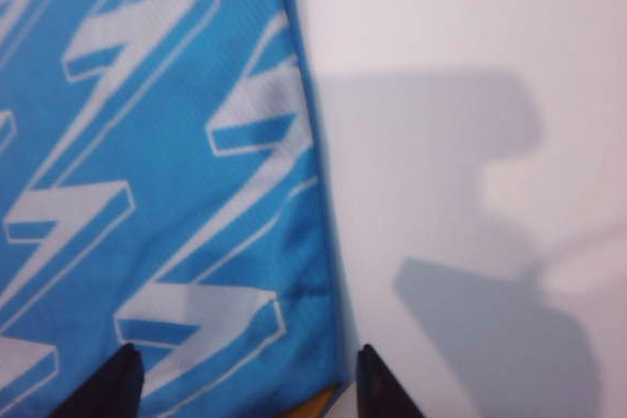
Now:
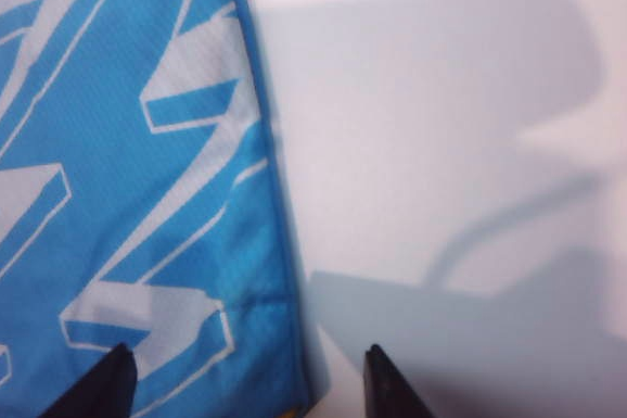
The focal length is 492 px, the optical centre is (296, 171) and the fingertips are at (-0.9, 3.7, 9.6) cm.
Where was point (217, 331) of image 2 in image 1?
[270, 318]
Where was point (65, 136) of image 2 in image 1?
[133, 157]
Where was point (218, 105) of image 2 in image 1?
[277, 133]
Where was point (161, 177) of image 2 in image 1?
[219, 192]
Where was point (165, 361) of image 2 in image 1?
[214, 351]
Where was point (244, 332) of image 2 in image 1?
[294, 319]
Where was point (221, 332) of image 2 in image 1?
[275, 318]
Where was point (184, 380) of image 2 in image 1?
[236, 364]
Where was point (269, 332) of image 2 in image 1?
[315, 319]
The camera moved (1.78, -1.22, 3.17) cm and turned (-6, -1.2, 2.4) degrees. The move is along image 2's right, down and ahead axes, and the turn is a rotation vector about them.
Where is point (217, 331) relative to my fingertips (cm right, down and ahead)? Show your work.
In image 1: (270, 318)
Lens distortion: small
With the camera's turn undone = (270, 318) rotated by (6, 1.2, -2.4) degrees = (286, 264)
Disparity in x = 286 − 217 = 69 px
Pixels from centre = 286 − 296 = -10 px
Depth = (focal length × move right − pixels from centre × move ahead) ÷ disparity = (492 × 1.78 − (-10) × 3.17) ÷ 69 = (875.76 − (-31.7)) ÷ 69 = 907.46 ÷ 69 = 13.2 cm
Right of the camera = (x − centre x) × depth ÷ focal length = (217 − 296) × 13.2 ÷ 492 = -2.1 cm
Down from the camera = (y − centre y) × depth ÷ focal length = (331 − 171) × 13.2 ÷ 492 = 4.3 cm
From the fingertips = (right, down, depth) − fingertips = (-2.1, 4.3, 13.2) − (-0.9, 3.7, 9.6) = (-1.2, 0.6, 3.6) cm
If I closed now, would that point be between the fingertips? no
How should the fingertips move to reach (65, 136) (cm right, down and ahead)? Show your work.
In image 1: (133, 157)
Lens distortion: small
With the camera's turn undone = (133, 157) rotated by (6, 1.2, -2.4) degrees = (142, 112)
Disparity in x = 142 − 65 = 77 px
Pixels from centre = 142 − 296 = -154 px
Depth = (focal length × move right − pixels from centre × move ahead) ÷ disparity = (492 × 1.78 − (-154) × 3.17) ÷ 77 = (875.76 − (-488.18)) ÷ 77 = 1363.94 ÷ 77 = 17.7 cm
Right of the camera = (x − centre x) × depth ÷ focal length = (65 − 296) × 17.7 ÷ 492 = -8.3 cm
Down from the camera = (y − centre y) × depth ÷ focal length = (136 − 171) × 17.7 ÷ 492 = -1.3 cm
From the fingertips = (right, down, depth) − fingertips = (-8.3, -1.3, 17.7) − (-0.9, 3.7, 9.6) = (-7.4, -5.0, 8.1) cm
If I closed now, would that point be between the fingertips? no
